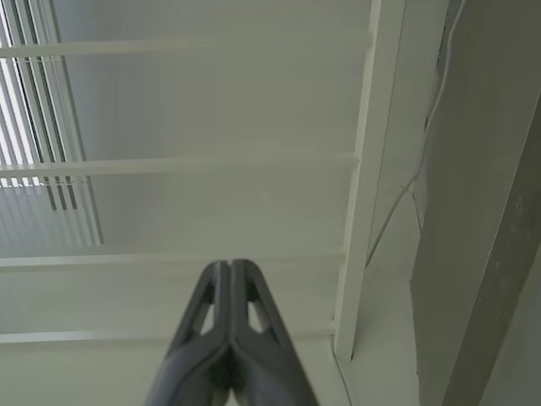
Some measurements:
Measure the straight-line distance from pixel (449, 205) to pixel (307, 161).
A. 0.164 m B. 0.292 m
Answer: B
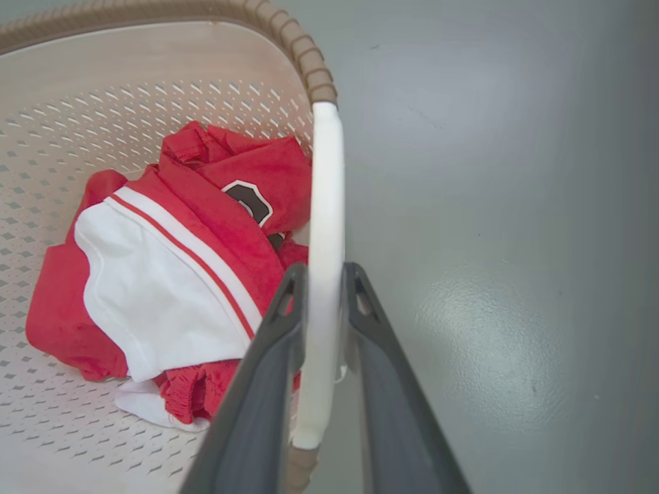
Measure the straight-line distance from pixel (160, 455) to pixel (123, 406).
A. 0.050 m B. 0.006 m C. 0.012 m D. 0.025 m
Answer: A
